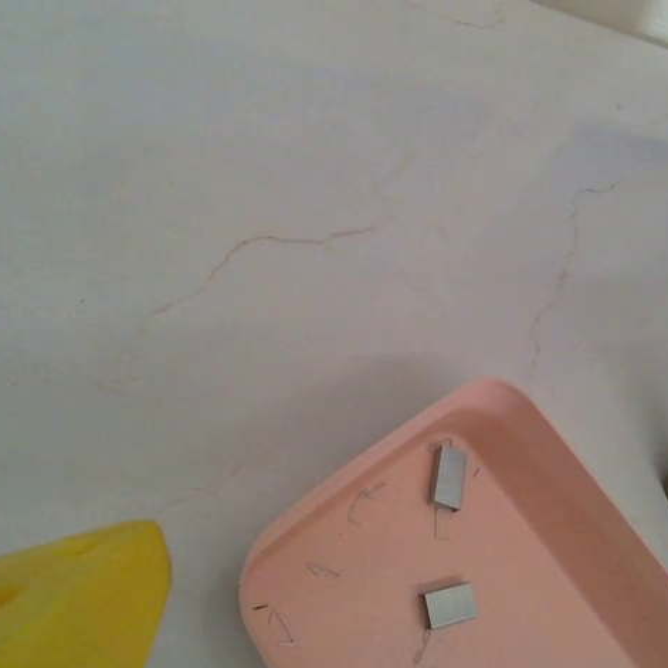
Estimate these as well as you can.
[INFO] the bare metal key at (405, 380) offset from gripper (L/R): Not found
